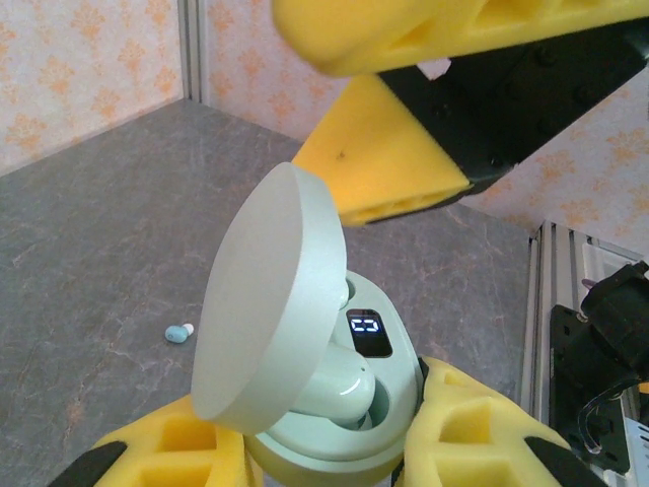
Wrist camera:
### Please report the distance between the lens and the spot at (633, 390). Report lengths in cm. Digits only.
45.2

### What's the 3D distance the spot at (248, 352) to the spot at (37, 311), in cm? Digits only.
44.2

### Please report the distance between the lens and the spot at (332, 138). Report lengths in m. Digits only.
0.132

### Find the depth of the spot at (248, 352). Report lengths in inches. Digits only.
2.2

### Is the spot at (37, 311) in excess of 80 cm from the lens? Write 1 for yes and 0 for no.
0

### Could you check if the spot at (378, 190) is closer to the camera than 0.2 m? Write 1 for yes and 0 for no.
1

